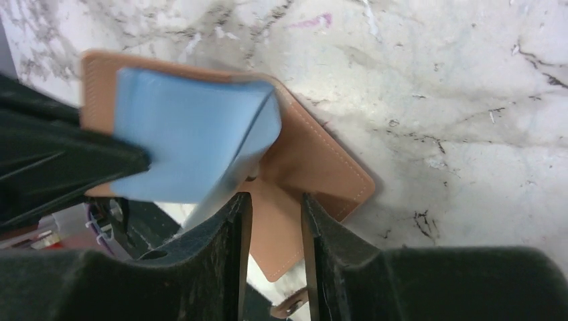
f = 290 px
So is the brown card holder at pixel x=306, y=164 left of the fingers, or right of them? right
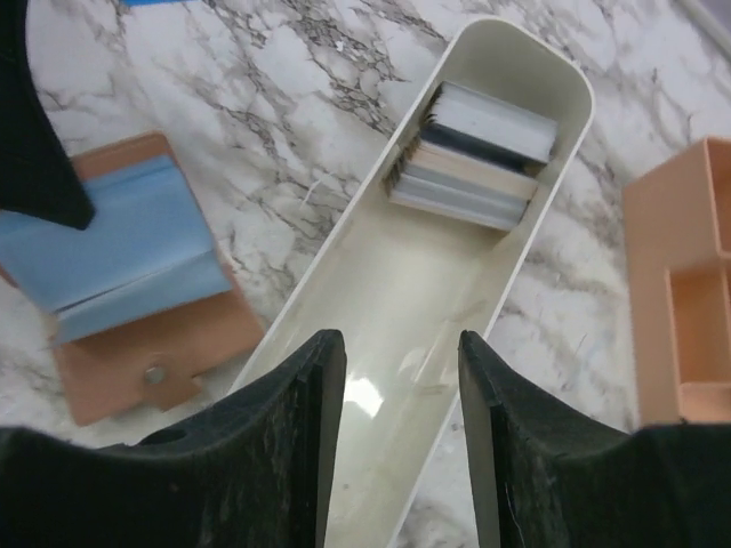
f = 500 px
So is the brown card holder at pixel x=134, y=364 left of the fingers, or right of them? left
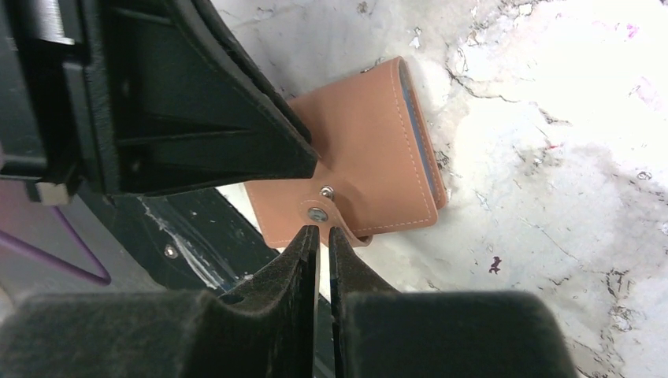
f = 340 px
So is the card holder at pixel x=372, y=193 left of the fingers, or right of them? right
